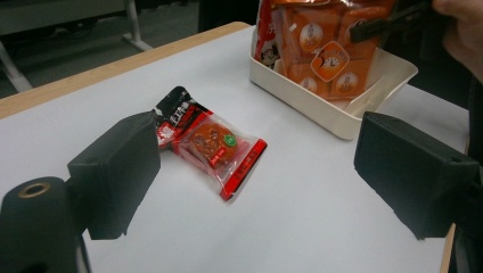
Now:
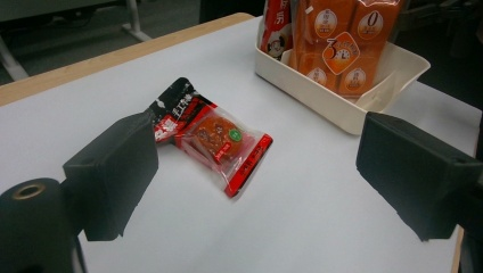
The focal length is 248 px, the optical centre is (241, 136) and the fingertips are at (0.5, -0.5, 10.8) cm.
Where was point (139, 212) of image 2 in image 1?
[138, 215]
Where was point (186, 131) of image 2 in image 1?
[183, 137]
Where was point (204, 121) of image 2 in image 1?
[200, 127]
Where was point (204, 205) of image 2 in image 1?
[200, 208]
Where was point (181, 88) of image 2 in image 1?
[178, 96]
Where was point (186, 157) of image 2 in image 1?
[183, 162]
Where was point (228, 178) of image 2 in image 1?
[223, 181]
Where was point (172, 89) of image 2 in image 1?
[169, 97]
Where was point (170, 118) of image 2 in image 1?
[167, 126]
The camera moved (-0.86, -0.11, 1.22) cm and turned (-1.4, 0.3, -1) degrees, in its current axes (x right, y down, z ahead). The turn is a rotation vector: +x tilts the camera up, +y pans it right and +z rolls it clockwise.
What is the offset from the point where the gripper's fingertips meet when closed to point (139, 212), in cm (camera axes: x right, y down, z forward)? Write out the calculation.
Same point in image 1: (138, 215)
Lens distortion: small
Corrected for the turn = (138, 215) rotated by (1.4, -0.3, 1) degrees = (136, 207)
Parallax in y = 207 - 212 = -5 px, too small to triangulate
Estimated depth ~ 24.1 cm
Right of the camera = (x - centre x) * depth / focal length = (139 - 241) * 24.1 / 248 = -9.9 cm
Down from the camera = (y - centre y) * depth / focal length = (212 - 136) * 24.1 / 248 = 7.4 cm
Offset = (right, down, depth) - fingertips = (-9.9, 7.4, 24.1) - (0.5, -0.5, 10.8) = (-10.4, 7.9, 13.3) cm
Is that point where the fingertips would close? no
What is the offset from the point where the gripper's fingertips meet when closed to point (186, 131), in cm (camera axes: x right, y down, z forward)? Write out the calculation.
Same point in image 1: (183, 137)
Lens distortion: small
Corrected for the turn = (183, 137) rotated by (1.4, -0.3, 1) degrees = (182, 130)
Parallax in x = 182 - 186 = -4 px, too small to triangulate
Estimated depth ~ 28.8 cm
Right of the camera = (x - centre x) * depth / focal length = (186 - 241) * 28.8 / 248 = -6.4 cm
Down from the camera = (y - centre y) * depth / focal length = (131 - 136) * 28.8 / 248 = -0.6 cm
Offset = (right, down, depth) - fingertips = (-6.4, -0.6, 28.8) - (0.5, -0.5, 10.8) = (-6.9, -0.1, 18.0) cm
Is that point where the fingertips would close? no
